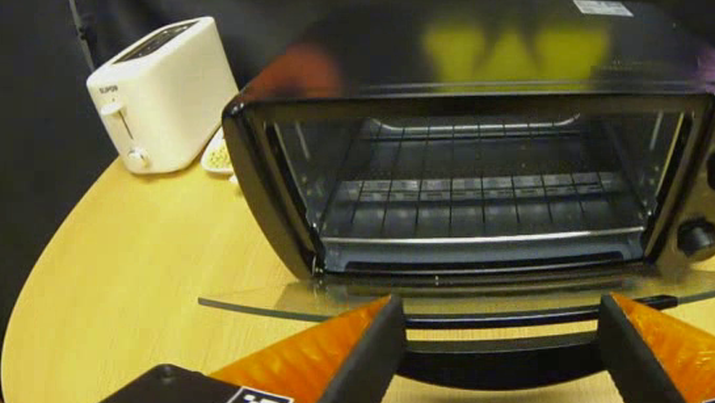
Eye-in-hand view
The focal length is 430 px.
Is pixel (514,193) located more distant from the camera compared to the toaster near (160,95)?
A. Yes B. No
B
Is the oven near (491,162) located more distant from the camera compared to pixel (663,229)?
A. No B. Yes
B
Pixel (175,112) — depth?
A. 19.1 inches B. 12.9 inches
A
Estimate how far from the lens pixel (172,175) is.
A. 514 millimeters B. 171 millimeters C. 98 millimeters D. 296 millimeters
A
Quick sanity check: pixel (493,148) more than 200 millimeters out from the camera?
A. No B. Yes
B
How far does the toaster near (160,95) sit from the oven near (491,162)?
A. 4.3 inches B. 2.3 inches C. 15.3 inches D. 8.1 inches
C
